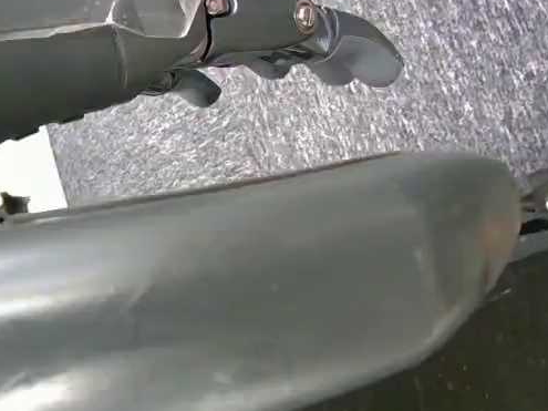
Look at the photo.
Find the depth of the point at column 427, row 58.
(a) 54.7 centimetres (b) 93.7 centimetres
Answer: a
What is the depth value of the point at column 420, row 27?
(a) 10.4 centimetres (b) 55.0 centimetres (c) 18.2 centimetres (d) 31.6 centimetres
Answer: b
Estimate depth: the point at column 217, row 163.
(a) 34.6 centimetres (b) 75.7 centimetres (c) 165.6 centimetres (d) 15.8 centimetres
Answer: b
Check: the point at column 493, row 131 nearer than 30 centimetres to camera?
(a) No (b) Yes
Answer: a
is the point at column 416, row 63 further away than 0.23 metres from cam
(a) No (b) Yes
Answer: b
